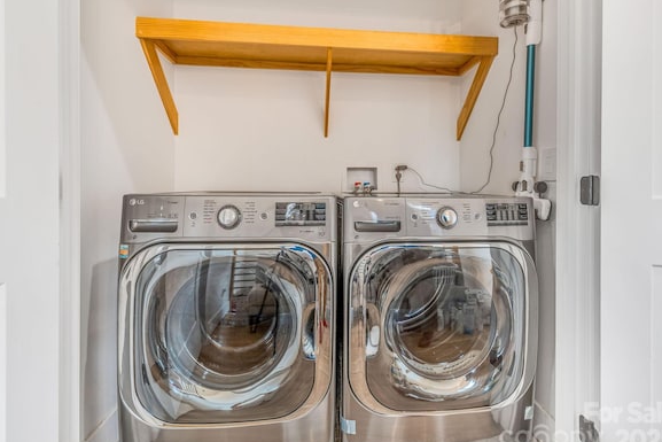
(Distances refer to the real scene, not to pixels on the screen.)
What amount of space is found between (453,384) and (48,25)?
155cm

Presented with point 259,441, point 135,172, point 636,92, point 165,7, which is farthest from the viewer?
point 165,7

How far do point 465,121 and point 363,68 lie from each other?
66 centimetres

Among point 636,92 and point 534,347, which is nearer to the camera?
point 636,92

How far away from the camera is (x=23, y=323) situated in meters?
0.76

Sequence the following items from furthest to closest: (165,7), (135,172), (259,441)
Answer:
(165,7), (135,172), (259,441)

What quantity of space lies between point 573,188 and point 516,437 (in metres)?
0.89

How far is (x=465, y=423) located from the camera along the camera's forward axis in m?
1.16

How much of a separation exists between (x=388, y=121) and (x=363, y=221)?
43.2 inches

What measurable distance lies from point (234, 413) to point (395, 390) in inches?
21.3

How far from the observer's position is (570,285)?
3.61 ft

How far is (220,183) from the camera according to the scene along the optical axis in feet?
6.37

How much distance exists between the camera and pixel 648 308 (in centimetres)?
90

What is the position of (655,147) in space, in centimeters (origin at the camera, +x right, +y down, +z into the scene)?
(87, -20, 89)

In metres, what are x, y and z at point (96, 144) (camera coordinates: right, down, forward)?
(-0.83, -0.27, 1.20)

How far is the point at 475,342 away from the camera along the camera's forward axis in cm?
119

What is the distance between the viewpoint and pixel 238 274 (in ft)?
3.68

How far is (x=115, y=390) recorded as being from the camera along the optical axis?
1.31 metres

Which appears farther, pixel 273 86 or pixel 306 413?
pixel 273 86

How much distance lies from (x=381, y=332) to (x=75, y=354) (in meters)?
0.91

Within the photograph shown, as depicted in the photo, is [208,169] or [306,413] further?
[208,169]

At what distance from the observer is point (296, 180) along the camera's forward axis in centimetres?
198

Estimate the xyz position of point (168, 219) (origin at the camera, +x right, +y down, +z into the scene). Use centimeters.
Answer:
(-51, 0, 107)
